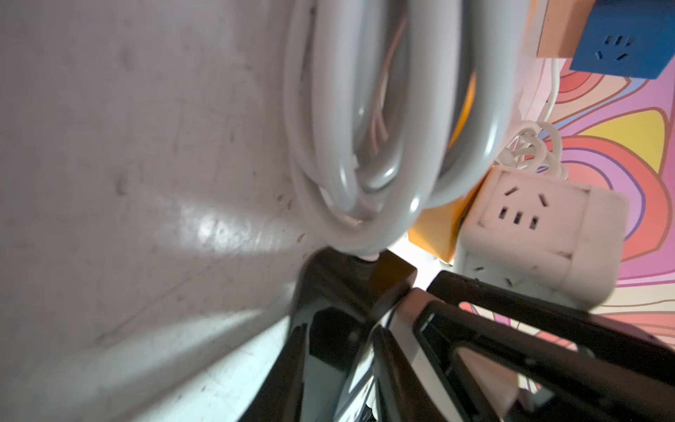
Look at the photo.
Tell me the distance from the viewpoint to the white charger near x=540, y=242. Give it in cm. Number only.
11
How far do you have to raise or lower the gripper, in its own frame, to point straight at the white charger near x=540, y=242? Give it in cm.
3 up
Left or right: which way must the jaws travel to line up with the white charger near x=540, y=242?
right
